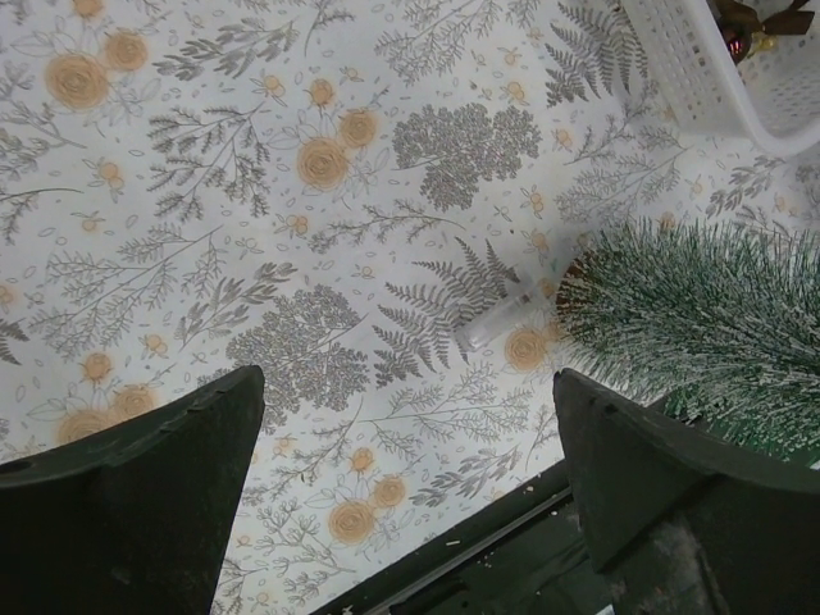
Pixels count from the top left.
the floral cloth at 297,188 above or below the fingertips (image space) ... above
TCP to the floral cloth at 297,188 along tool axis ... 25.0cm
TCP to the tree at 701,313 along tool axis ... 9.5cm
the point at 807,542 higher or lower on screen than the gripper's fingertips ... lower
